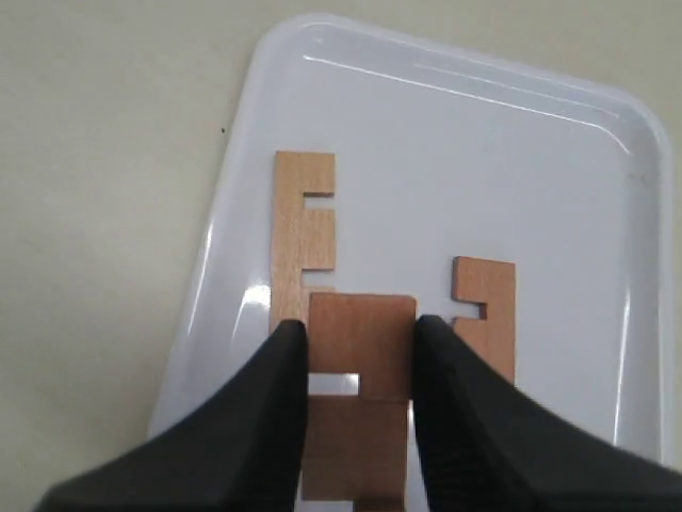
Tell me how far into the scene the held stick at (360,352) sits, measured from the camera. 0.127m
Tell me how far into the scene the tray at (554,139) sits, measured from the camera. 0.259m
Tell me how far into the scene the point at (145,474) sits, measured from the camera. 0.059m
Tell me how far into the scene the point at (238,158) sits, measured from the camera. 0.228m
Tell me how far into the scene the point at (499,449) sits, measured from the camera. 0.065m
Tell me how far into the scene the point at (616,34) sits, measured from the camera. 0.287m
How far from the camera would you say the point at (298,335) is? 0.106m
